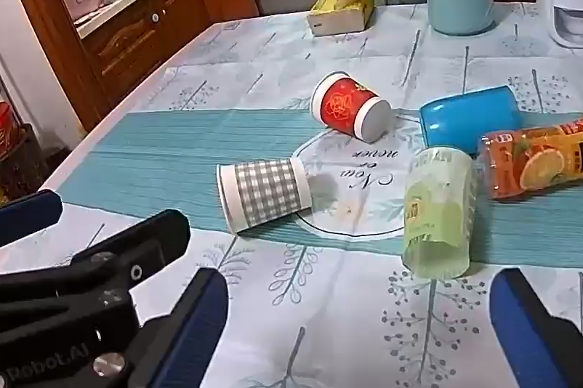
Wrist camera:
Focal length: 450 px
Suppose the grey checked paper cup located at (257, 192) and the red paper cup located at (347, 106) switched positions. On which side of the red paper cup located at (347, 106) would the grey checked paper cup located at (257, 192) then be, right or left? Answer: Right.
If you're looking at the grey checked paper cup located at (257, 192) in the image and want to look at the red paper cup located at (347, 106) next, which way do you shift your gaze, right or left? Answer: Right.
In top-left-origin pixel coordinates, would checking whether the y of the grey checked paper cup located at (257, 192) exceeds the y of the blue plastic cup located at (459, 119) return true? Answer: Yes.
